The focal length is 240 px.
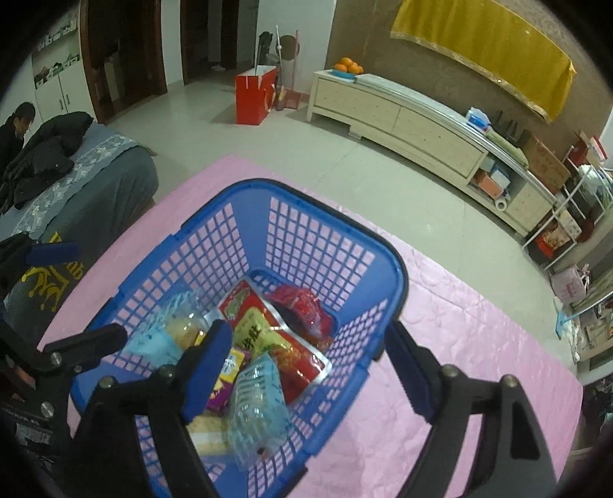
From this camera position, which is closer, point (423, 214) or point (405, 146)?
point (423, 214)

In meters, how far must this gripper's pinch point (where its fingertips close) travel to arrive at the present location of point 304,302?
0.120

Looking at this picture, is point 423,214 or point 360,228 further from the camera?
point 423,214

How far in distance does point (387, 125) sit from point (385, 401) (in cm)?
134.5

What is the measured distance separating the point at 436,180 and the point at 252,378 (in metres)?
1.432

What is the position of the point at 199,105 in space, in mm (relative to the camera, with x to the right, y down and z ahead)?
(-882, -1256, 1456)

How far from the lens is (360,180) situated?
108.0 centimetres

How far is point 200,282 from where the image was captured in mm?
217

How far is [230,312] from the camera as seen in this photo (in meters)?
0.233

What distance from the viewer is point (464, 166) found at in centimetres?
102.8

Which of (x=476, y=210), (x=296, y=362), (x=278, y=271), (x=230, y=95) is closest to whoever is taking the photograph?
(x=296, y=362)

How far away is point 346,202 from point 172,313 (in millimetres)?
912

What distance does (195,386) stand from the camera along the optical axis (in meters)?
0.068

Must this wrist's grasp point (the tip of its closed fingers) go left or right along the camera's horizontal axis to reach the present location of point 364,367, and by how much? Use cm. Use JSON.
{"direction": "right", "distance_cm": 3.4}

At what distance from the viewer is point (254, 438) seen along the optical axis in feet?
0.422

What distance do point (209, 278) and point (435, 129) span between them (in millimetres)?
1307

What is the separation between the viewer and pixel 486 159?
3.089 feet

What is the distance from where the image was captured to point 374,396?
224 mm

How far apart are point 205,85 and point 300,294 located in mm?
2663

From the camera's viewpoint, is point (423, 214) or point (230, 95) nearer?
point (423, 214)

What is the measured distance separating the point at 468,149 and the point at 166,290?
1.402 meters

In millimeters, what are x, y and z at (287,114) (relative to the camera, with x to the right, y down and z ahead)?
(-141, -1016, 1406)

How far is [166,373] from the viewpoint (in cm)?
6.6

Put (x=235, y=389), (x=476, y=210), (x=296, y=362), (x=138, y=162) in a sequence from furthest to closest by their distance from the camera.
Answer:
(x=476, y=210) → (x=138, y=162) → (x=296, y=362) → (x=235, y=389)

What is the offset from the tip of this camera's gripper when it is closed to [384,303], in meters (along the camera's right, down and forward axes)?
(0.056, -0.004, 0.036)

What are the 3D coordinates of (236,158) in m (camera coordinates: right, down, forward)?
(-0.139, -0.198, 0.413)

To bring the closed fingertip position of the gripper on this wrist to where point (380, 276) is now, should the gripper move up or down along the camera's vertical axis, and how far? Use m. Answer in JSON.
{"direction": "up", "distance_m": 0.024}
